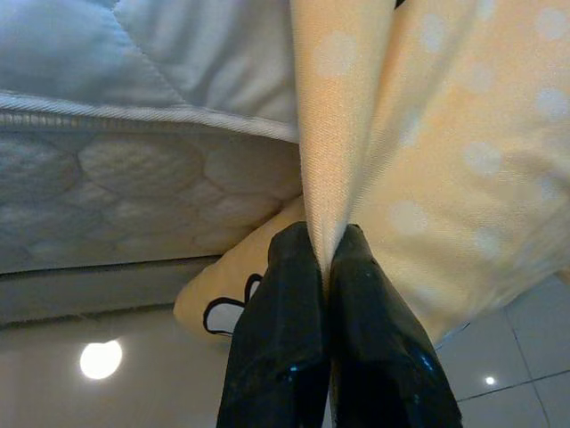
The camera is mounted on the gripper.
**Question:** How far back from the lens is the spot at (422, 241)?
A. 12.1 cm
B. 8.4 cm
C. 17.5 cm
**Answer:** A

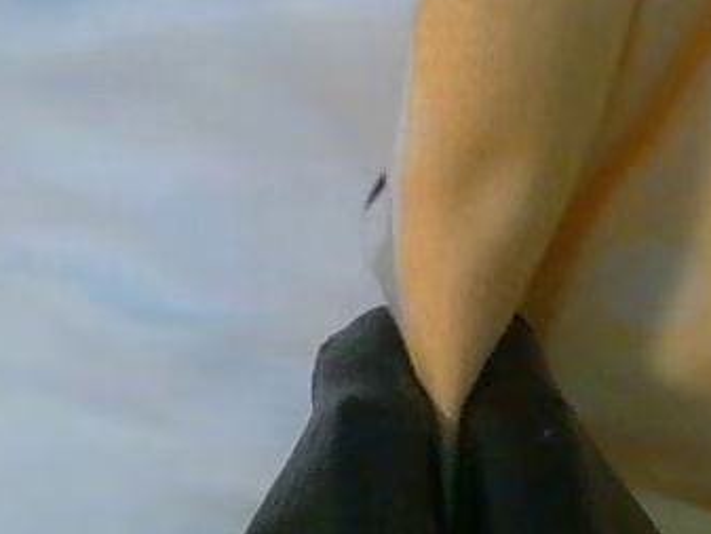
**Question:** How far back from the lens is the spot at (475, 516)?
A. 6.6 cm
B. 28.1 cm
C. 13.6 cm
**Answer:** A

